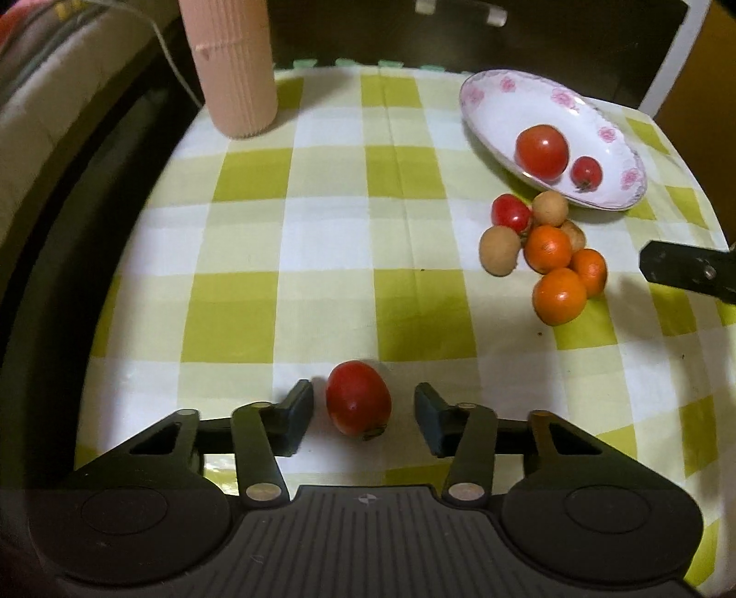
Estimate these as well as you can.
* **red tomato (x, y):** (358, 396)
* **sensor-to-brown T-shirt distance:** not in view
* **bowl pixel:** (501, 92)
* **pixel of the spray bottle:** not found
